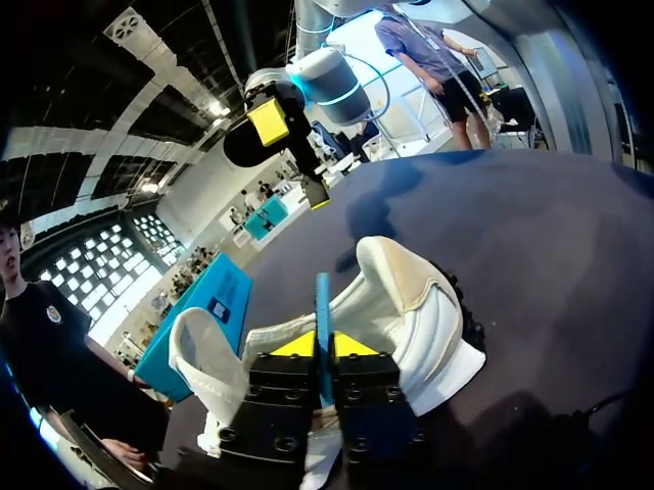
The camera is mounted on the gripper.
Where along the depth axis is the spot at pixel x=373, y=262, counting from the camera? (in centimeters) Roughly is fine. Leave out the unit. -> 12
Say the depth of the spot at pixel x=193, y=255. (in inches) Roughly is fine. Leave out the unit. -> 271
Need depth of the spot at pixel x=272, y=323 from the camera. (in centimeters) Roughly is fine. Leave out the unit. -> 38
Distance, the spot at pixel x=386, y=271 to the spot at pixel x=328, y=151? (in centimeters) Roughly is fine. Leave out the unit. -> 399
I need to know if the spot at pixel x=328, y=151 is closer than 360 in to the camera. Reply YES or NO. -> YES
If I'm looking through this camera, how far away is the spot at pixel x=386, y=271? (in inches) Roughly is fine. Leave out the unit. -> 4
